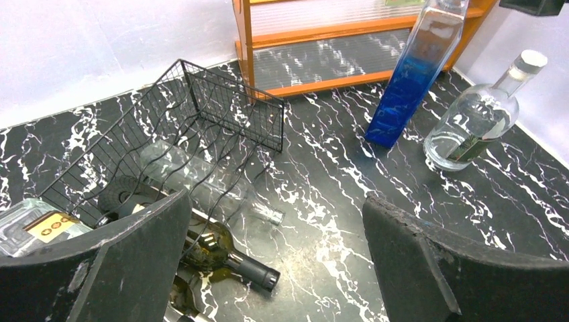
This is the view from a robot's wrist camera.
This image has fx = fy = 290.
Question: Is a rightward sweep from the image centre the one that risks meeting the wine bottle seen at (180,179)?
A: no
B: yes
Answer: A

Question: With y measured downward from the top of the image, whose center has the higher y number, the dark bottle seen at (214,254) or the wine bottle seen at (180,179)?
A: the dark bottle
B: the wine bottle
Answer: A

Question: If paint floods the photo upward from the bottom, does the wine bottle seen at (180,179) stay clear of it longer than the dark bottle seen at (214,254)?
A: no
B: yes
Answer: B

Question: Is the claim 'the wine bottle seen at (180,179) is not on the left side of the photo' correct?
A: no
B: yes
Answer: A

